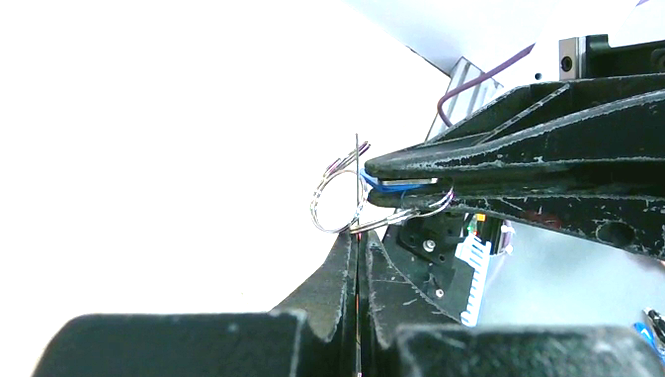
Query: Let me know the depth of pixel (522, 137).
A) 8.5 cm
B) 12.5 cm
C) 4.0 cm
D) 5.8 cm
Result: B)
